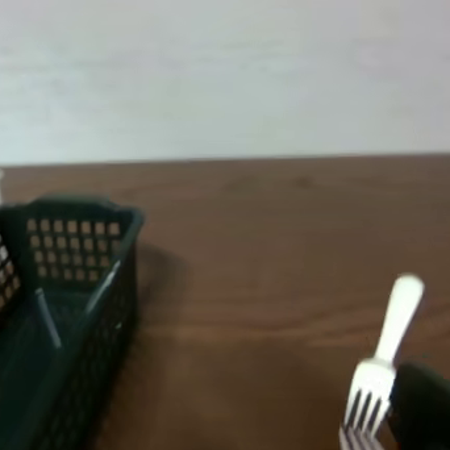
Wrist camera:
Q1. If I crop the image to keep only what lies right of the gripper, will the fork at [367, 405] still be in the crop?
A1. yes

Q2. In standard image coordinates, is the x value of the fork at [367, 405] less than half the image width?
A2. no

